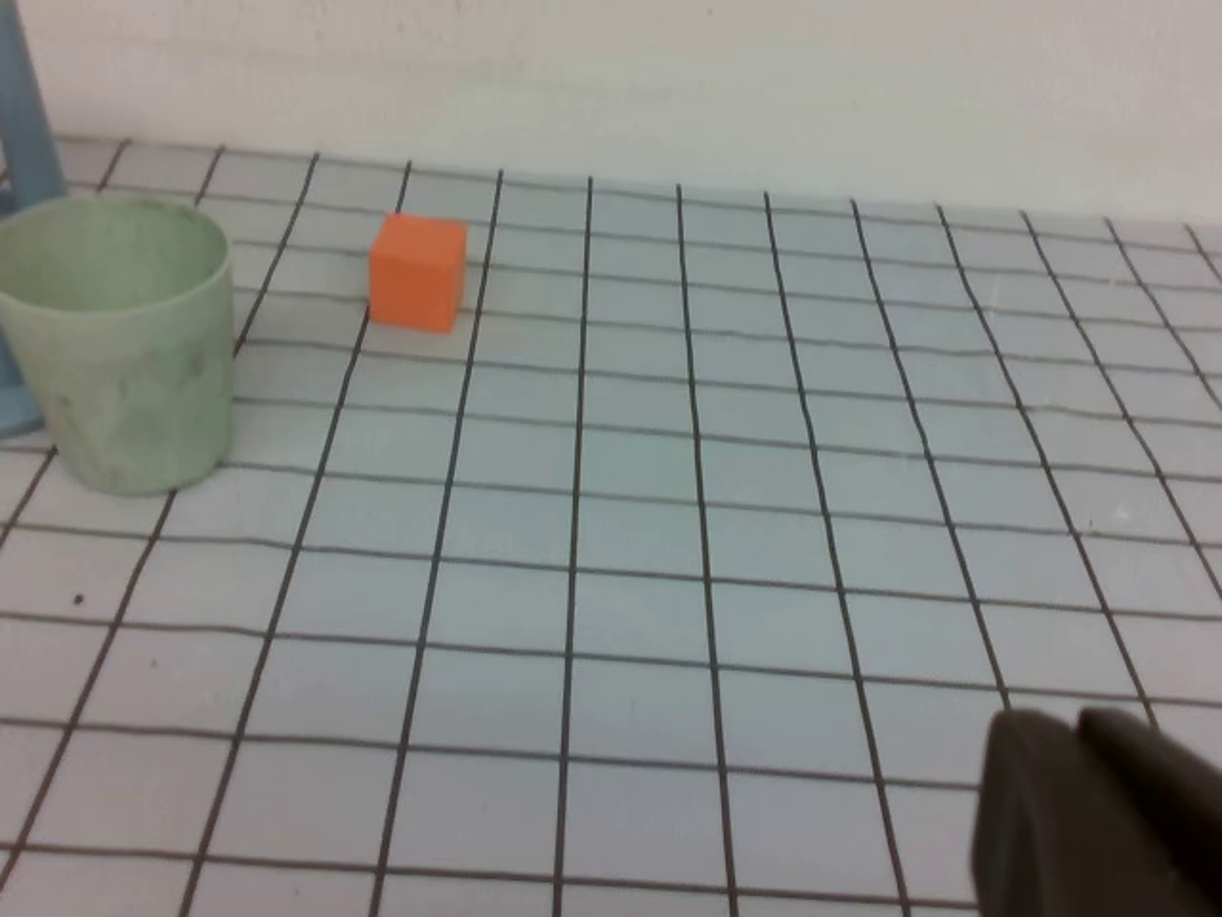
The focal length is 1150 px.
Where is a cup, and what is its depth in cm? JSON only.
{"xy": [123, 344], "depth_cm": 37.8}
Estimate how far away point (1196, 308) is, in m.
0.587
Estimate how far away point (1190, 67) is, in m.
0.577
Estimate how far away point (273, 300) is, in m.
0.498
